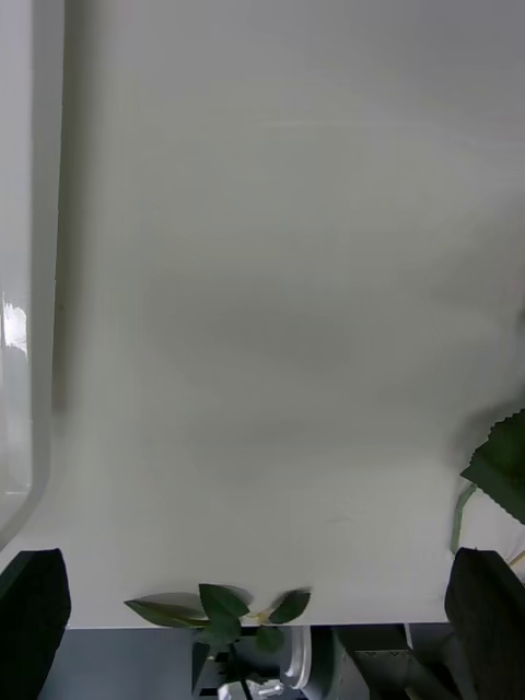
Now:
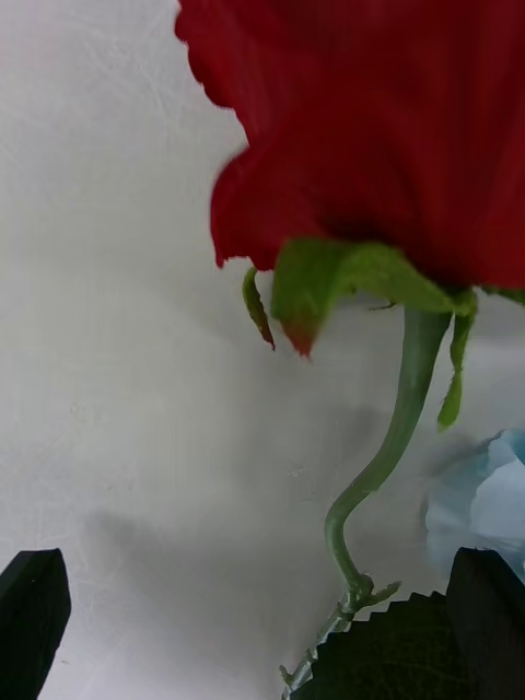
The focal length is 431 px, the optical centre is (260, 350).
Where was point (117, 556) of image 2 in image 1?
[419, 423]
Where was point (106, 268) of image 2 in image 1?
[468, 302]
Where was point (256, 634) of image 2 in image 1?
[463, 458]
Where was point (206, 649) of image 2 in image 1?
[438, 467]
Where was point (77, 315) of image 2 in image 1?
[448, 320]
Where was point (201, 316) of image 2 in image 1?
[495, 320]
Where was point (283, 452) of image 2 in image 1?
[505, 372]
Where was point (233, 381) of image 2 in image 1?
[497, 344]
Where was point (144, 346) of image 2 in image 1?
[469, 331]
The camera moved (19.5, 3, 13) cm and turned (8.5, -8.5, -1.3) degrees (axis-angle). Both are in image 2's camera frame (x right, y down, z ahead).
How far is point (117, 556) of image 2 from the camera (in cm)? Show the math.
Same point in image 1: (419, 423)
Lens distortion: small
With the camera's turn undone = (419, 423) rotated by (-8.5, 8.5, 1.3) degrees = (502, 504)
Shift in x = 502 - 117 = 385 px
Pixels from centre = 502 - 260 = 242 px
Depth = (focal length * move right - pixels from centre * move ahead) / shift = (431 * 19.5 - 242 * 13) / 385 = (8404.5 - 3146) / 385 = 5258.5 / 385 = 13.7 cm
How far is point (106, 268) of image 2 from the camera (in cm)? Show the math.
Same point in image 1: (468, 302)
Lens distortion: small
With the camera's turn undone = (468, 302) rotated by (-8.5, 8.5, 1.3) degrees = (553, 371)
Shift in x = 553 - 106 = 447 px
Pixels from centre = 553 - 260 = 293 px
Depth = (focal length * move right - pixels from centre * move ahead) / shift = (431 * 19.5 - 293 * 13) / 447 = (8404.5 - 3809) / 447 = 4595.5 / 447 = 10.3 cm
